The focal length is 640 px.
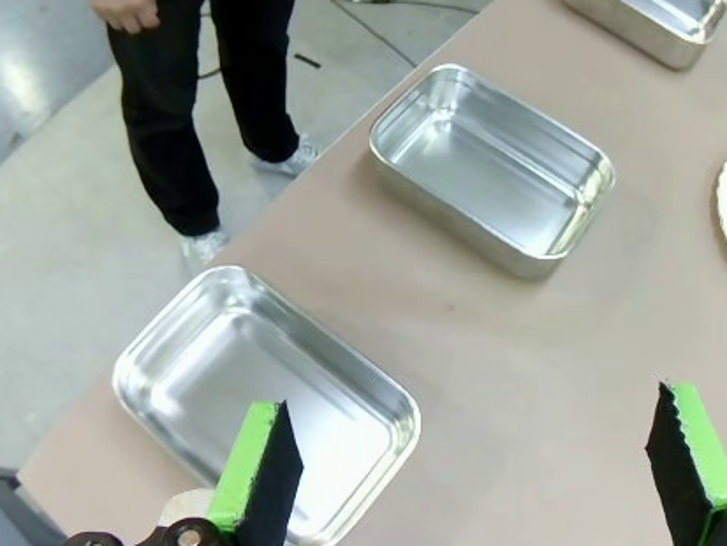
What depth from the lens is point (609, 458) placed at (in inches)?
17.29

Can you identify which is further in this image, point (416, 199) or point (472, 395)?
point (416, 199)

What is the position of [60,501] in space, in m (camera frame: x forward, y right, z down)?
(0.410, -0.222, 0.166)

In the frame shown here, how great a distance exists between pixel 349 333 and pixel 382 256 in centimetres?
7.0

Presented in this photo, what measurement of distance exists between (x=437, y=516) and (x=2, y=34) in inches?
83.70

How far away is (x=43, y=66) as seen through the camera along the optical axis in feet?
5.78

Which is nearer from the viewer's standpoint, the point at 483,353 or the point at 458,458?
the point at 458,458

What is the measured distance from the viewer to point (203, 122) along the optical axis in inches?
65.71

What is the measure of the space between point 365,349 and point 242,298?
0.322ft

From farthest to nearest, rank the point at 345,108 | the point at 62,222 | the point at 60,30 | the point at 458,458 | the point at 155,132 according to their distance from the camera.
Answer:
the point at 60,30 > the point at 345,108 > the point at 62,222 > the point at 155,132 > the point at 458,458

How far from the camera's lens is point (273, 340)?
0.47 m

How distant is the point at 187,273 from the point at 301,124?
1.664 feet

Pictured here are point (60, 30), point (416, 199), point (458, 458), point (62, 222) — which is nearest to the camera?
point (458, 458)

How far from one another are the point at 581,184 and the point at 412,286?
0.18 metres

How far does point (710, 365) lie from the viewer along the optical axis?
47.2 cm

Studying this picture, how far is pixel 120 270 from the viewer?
1501mm

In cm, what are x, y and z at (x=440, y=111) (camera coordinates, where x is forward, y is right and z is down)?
(55.6, 6.8, -14.4)

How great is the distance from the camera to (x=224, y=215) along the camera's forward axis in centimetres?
155.7

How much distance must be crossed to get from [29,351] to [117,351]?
0.24 metres

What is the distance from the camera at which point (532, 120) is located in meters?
0.52

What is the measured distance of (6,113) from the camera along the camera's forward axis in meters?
1.68

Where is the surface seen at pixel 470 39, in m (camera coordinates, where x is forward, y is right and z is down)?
(0.618, 0.108, -0.239)
